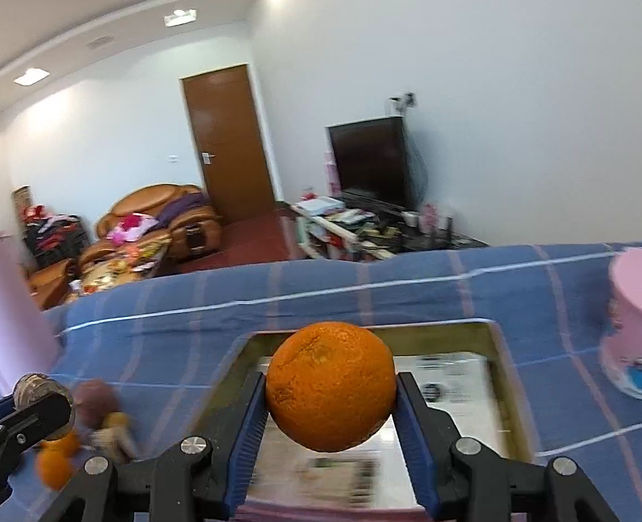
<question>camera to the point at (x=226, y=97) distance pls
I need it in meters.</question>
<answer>The distance between the lens and the point at (x=226, y=97) is 3.9 metres.</answer>
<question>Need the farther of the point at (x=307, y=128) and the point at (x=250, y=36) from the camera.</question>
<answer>Of the pair the point at (x=307, y=128) and the point at (x=250, y=36), the one farther out is the point at (x=250, y=36).</answer>
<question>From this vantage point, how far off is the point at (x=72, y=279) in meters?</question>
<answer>The distance between the lens and the point at (x=72, y=279) is 2.8 metres.</answer>
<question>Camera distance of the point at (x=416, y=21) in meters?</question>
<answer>Along the camera's viewing axis, the point at (x=416, y=21) is 1.2 metres out.</answer>
